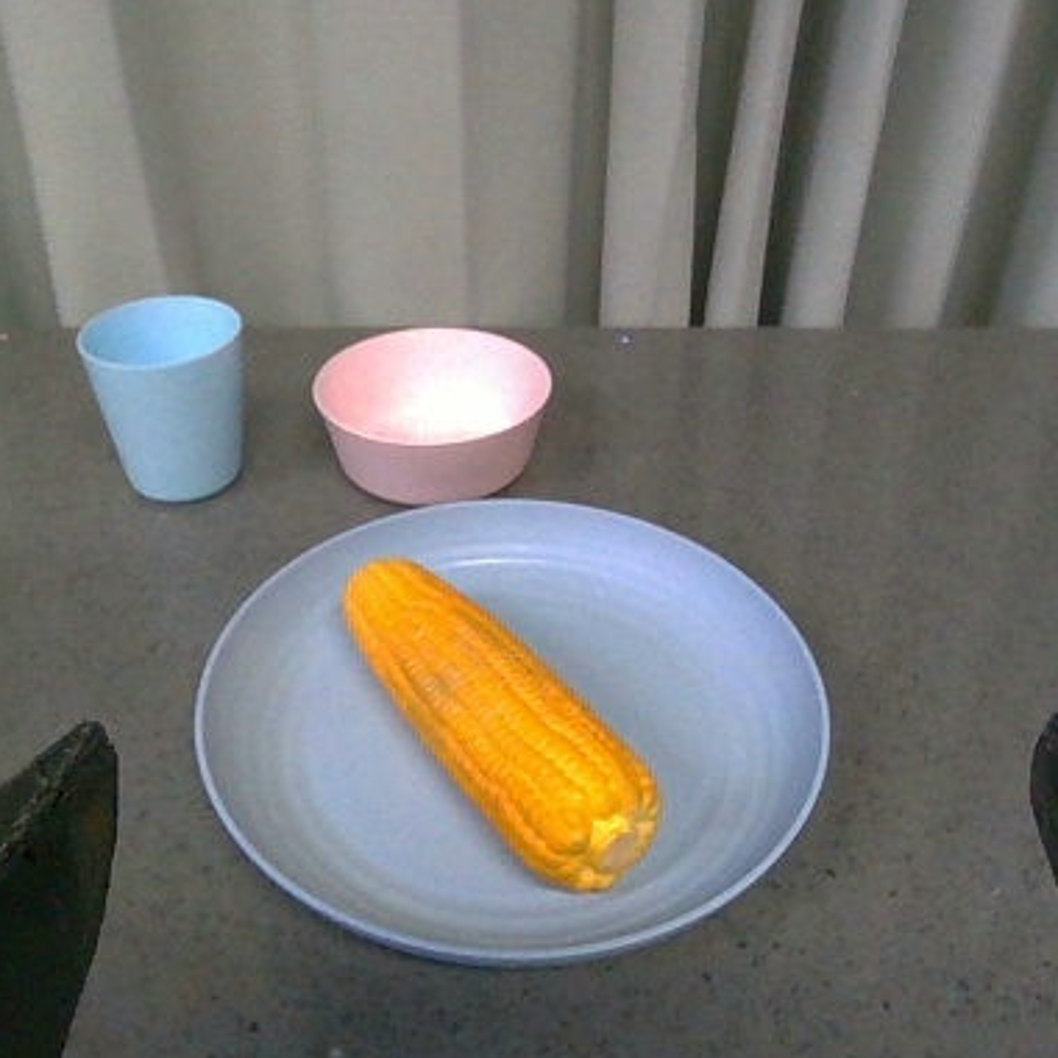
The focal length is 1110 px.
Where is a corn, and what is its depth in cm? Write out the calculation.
Location: (499, 716)
Endpoints: (446, 766), (547, 666)
Size in the image = √((547 - 446)² + (766 - 666)²) = 142 px
True size ≈ 4.8 cm
Distance from the camera = focal length · true size / size in the image = 1110 · 4.8 / 142 = 37.5 cm
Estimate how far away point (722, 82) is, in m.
0.651
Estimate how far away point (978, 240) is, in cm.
72.4
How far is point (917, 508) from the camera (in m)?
0.554
